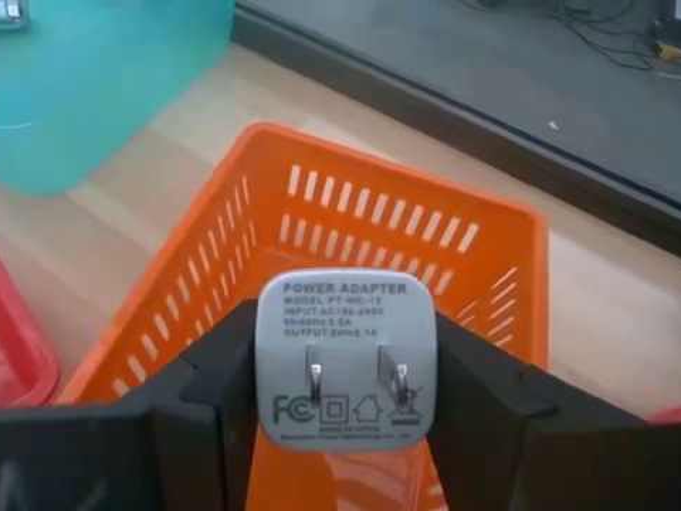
- Does the small white power adapter fit in 2.4 in of space side to side?
- yes
- Which is nearer in depth, the orange basket or the small white power adapter?
- The nearer one is the small white power adapter.
